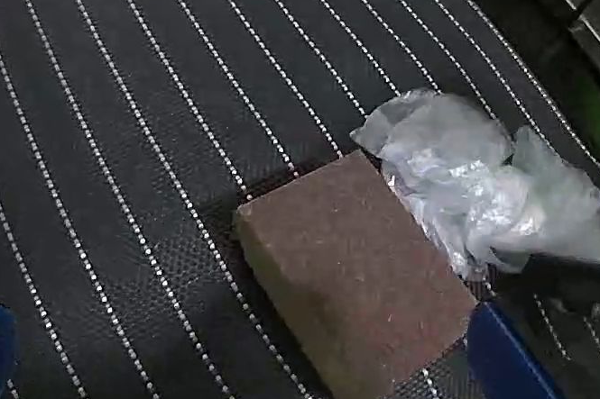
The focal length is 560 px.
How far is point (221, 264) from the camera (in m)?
0.184
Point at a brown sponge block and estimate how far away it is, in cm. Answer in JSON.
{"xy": [354, 276], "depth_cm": 15.9}
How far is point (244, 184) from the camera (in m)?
0.198
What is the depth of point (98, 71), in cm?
21.0
